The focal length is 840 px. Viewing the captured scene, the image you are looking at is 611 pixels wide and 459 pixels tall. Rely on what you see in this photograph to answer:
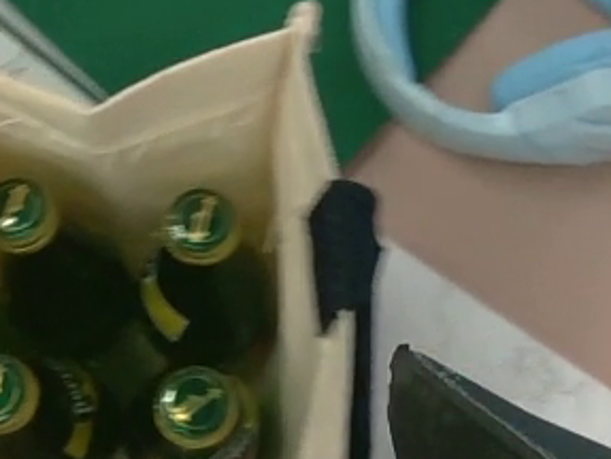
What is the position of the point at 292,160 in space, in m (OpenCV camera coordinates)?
(-0.005, -0.022, 0.267)

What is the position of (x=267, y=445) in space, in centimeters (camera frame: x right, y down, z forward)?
(-1.9, 10.5, 40.5)

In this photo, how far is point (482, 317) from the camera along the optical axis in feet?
1.657

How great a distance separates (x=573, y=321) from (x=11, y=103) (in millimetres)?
364

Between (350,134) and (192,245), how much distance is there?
8.81 inches

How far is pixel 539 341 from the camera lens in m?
0.503

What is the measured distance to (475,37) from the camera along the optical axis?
54.8 cm

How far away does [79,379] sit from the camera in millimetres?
353

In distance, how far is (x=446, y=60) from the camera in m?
0.543

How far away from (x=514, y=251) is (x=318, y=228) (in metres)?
0.295

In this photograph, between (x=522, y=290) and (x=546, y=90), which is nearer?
(x=546, y=90)

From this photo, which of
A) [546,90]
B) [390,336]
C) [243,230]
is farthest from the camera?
[390,336]

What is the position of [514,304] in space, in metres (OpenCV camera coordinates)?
(0.119, 0.044, 0.507)

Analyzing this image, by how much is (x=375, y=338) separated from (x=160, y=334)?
0.498 ft

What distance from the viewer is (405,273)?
0.509 metres

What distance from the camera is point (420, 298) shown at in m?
0.505

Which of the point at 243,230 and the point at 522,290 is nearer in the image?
the point at 243,230

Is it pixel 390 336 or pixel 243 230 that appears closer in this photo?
pixel 243 230

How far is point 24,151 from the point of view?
28.2 cm

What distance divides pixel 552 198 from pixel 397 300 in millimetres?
111

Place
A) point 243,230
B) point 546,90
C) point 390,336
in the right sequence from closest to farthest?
point 243,230 < point 546,90 < point 390,336

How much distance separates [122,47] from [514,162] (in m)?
0.235

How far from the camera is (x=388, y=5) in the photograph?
49.4cm
